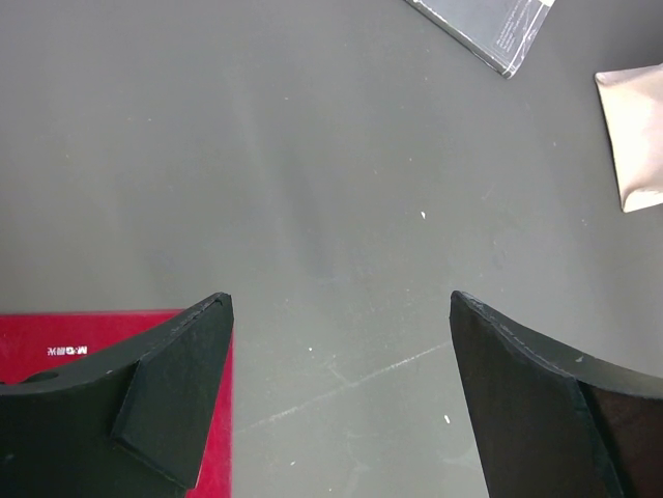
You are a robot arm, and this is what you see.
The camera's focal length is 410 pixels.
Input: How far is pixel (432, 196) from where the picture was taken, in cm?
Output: Roughly 37.3 cm.
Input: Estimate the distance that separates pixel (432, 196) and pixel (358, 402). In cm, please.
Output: Best guess: 19.4 cm.
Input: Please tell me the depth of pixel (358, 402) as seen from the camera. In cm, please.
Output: Pixel (358, 402) sits about 34.6 cm away.
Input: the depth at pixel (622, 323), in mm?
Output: 421 mm from the camera.
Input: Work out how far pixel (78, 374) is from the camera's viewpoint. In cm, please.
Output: The depth is 7.6 cm.
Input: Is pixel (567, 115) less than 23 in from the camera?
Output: yes
